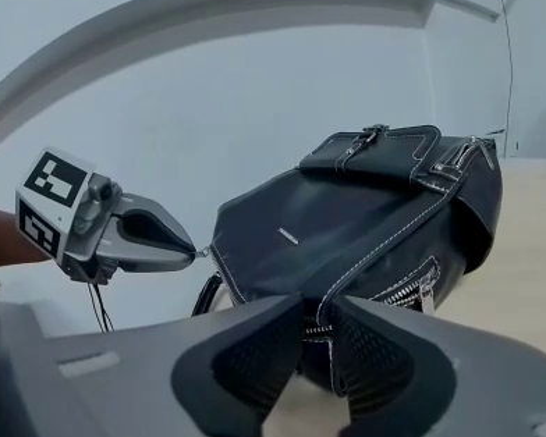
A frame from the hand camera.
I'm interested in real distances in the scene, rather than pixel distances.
From the point at (280, 78) to the point at (383, 235) it is 80.5 centimetres.
The camera sees the point at (178, 228) at a depth of 25.7 centimetres.
The photo places the point at (464, 266) at a depth of 12.8 centimetres.
Seen from the camera, of the point at (146, 128) and the point at (482, 304) the further one is the point at (146, 128).
The distance from the camera to the point at (383, 235) is 12.3 centimetres.
Straight-line distance, the point at (482, 304) to the point at (392, 202): 13.1 centimetres.
